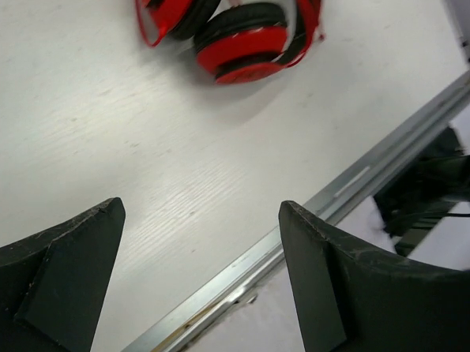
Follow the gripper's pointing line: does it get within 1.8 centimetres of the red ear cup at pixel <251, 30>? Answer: No
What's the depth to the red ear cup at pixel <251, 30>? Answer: 24.8 centimetres
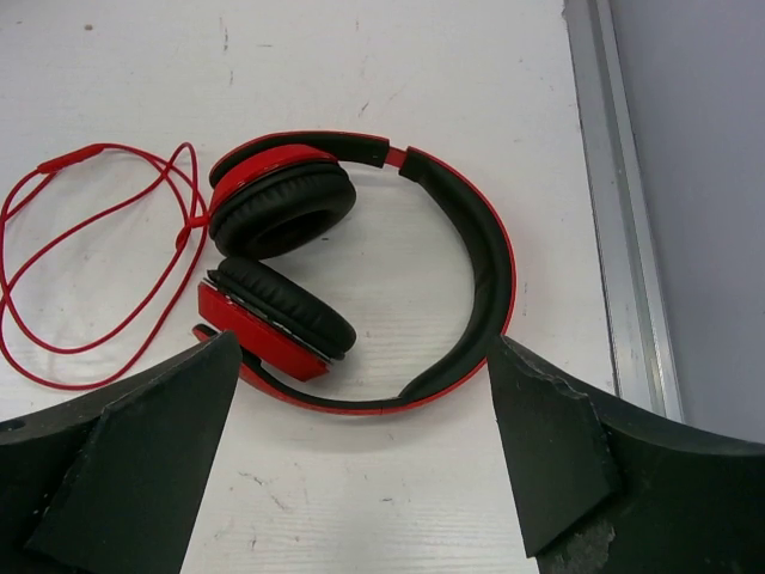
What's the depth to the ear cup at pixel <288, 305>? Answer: 23.4 centimetres
